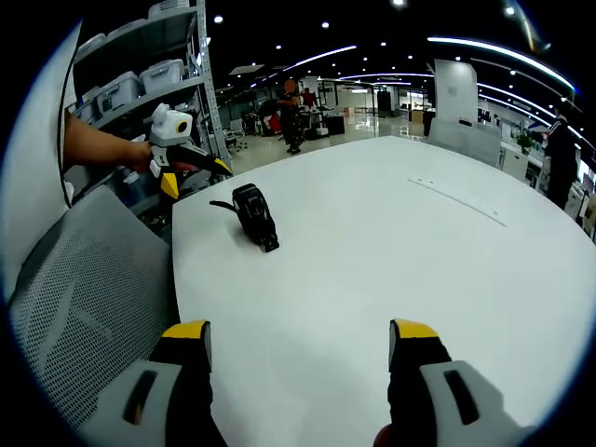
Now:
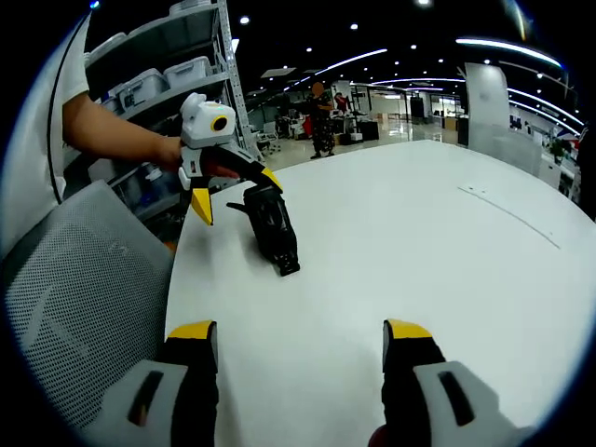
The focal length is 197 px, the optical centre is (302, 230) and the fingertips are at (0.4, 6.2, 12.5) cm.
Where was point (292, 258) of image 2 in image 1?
[272, 239]
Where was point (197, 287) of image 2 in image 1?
[194, 271]
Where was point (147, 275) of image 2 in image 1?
[151, 266]
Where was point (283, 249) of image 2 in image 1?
[266, 233]
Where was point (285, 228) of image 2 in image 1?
[266, 217]
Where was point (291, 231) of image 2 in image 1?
[270, 219]
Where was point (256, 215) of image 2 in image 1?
[244, 208]
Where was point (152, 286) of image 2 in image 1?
[156, 275]
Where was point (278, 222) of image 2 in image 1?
[262, 212]
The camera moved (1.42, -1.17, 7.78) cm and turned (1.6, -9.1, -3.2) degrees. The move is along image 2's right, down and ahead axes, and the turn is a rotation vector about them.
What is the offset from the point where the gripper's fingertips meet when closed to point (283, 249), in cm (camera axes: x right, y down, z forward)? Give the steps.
Match in image 1: (266, 233)
Lens distortion: small
Without the rotation = (266, 233) rotated by (-1.6, 9.1, 3.2) degrees = (297, 237)
Disparity in x = 297 - 283 = 14 px
Pixels from centre = 297 - 302 = -5 px
Depth = (focal length · move right - pixels from centre · move ahead) / disparity = (197 · 1.42 - (-5) · 7.78) / 14 = (279.74 - (-38.9)) / 14 = 318.64 / 14 = 22.8 cm
Right of the camera = (x - centre x) · depth / focal length = (283 - 302) · 22.8 / 197 = -2.2 cm
Down from the camera = (y - centre y) · depth / focal length = (249 - 230) · 22.8 / 197 = 2.2 cm
From the fingertips = (right, down, depth) - fingertips = (-2.2, 2.2, 22.8) - (0.4, 6.2, 12.5) = (-2.6, -4.0, 10.3) cm
Between the fingers? no
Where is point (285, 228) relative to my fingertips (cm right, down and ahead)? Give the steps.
Match in image 1: (266, 217)
Lens distortion: small
Without the rotation = (266, 217) rotated by (-1.6, 9.1, 3.2) degrees = (298, 222)
Disparity in x = 298 - 285 = 13 px
Pixels from centre = 298 - 302 = -4 px
Depth = (focal length · move right - pixels from centre · move ahead) / disparity = (197 · 1.42 - (-4) · 7.78) / 13 = (279.74 - (-31.12)) / 13 = 310.86 / 13 = 23.9 cm
Right of the camera = (x - centre x) · depth / focal length = (285 - 302) · 23.9 / 197 = -2.1 cm
Down from the camera = (y - centre y) · depth / focal length = (228 - 230) · 23.9 / 197 = -0.2 cm
From the fingertips = (right, down, depth) - fingertips = (-2.1, -0.2, 23.9) - (0.4, 6.2, 12.5) = (-2.5, -6.4, 11.4) cm
Between the fingers? no
